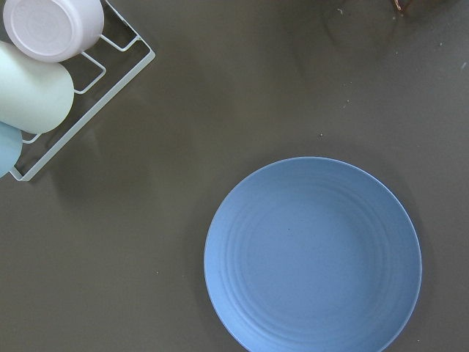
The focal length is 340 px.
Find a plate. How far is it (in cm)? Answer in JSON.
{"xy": [313, 259], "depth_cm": 38.3}
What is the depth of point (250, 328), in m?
0.381
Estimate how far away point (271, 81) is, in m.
0.401
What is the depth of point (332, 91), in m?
0.393
